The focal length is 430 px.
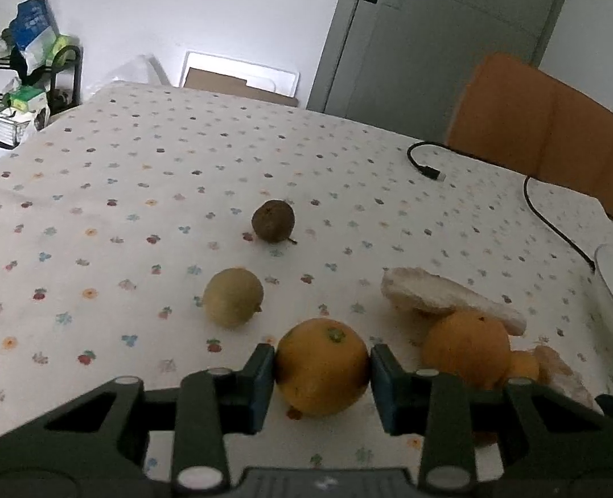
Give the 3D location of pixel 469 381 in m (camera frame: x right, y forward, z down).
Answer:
(0.073, 0.175, 0.059)

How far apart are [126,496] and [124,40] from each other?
1.78 meters

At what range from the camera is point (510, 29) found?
4.592ft

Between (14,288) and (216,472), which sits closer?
(216,472)

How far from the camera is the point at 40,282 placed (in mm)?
176

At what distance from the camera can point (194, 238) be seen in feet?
0.77

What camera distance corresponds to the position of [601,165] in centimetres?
68.8

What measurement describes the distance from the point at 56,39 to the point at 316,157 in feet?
5.16

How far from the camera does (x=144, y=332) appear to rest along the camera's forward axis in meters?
0.17

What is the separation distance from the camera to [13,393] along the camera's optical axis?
12.8cm

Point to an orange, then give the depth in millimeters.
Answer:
[321, 366], 135 millimeters

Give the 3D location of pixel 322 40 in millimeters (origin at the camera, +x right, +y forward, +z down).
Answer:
(53, 1477, -791)

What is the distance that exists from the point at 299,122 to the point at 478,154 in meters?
0.36

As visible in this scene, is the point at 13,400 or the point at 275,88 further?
the point at 275,88

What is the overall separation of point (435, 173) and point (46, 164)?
0.35m

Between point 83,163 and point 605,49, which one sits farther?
point 605,49

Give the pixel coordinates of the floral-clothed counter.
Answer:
(102, 193)

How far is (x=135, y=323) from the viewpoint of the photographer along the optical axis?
17.5cm

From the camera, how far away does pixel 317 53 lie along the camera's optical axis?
59.25 inches
